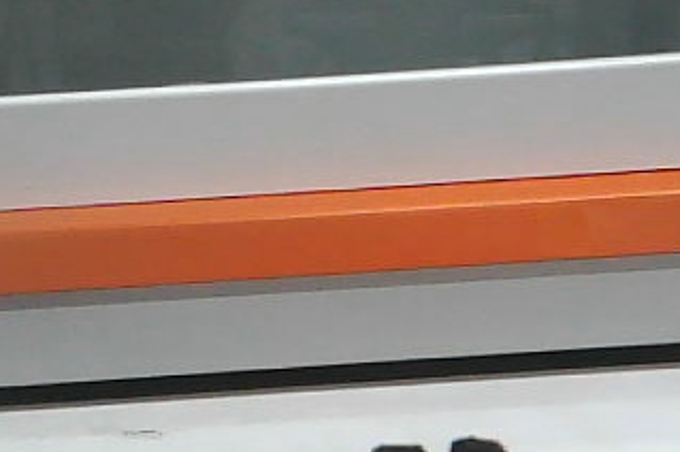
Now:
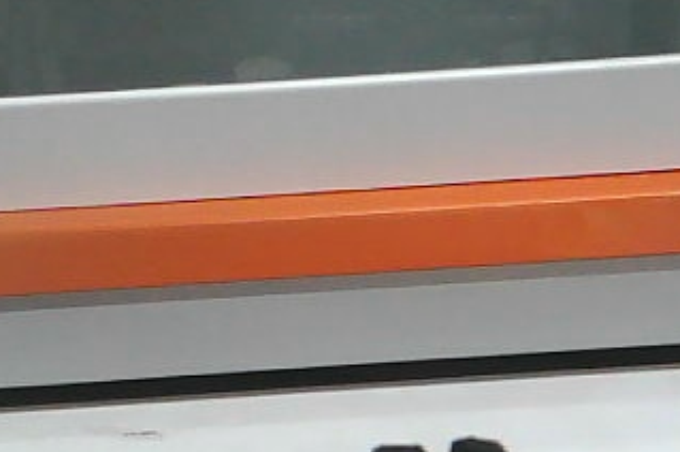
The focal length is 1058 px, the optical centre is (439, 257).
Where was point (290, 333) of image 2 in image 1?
[289, 332]
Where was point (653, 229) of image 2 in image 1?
[651, 228]
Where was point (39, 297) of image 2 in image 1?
[37, 296]
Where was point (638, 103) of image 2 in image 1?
[636, 102]
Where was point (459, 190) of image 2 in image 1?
[457, 189]
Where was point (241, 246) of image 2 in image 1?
[239, 245]
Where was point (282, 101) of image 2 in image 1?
[280, 100]
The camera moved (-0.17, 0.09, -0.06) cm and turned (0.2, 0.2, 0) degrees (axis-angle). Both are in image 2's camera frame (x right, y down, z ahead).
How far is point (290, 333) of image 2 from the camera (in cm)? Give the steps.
Same point in image 1: (289, 332)
Lens distortion: small
Without the rotation = (289, 332) rotated by (-0.2, -0.2, 0) degrees = (285, 336)
Parallax in x = 285 - 290 = -5 px, too small to triangulate
Depth ≈ 37.4 cm
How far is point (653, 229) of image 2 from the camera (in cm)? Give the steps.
Same point in image 1: (651, 228)
Lens distortion: small
Without the rotation = (651, 228) rotated by (-0.2, -0.2, 0) degrees = (647, 232)
Parallax in x = 647 - 653 = -6 px, too small to triangulate
Depth ≈ 35.4 cm
